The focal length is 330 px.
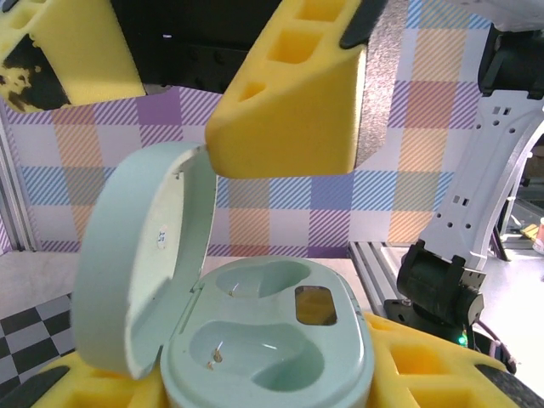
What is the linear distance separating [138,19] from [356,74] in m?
0.12

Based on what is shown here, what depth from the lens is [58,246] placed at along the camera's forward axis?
76.9 centimetres

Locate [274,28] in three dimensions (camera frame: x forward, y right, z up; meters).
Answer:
(0.078, 0.002, 0.042)

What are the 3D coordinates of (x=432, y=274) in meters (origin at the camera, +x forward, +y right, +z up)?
(0.374, 0.186, -0.079)

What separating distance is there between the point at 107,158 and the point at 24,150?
176 millimetres

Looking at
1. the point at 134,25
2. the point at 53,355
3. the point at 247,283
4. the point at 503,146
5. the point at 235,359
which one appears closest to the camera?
the point at 235,359

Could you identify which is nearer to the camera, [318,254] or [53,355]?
[53,355]

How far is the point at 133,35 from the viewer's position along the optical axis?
0.15 meters

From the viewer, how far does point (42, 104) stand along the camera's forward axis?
0.12 metres

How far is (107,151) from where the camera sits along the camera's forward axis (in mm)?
690

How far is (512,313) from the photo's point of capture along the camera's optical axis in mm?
527

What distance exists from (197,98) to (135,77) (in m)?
0.52

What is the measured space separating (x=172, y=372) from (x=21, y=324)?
1.592 feet

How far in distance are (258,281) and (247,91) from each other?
0.05 metres

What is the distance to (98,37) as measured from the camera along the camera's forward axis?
0.439ft

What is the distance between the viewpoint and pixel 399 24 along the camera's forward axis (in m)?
0.08

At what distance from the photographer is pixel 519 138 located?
1.121 ft

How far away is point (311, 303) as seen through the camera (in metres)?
0.08

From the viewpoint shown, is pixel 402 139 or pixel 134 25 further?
pixel 402 139

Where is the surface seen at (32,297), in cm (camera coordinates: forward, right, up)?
(54.6, -38.8, -15.4)

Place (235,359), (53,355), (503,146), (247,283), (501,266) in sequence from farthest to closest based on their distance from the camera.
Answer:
(501,266) > (53,355) > (503,146) > (247,283) > (235,359)

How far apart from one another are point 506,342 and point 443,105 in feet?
1.39

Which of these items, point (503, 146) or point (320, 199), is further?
point (320, 199)
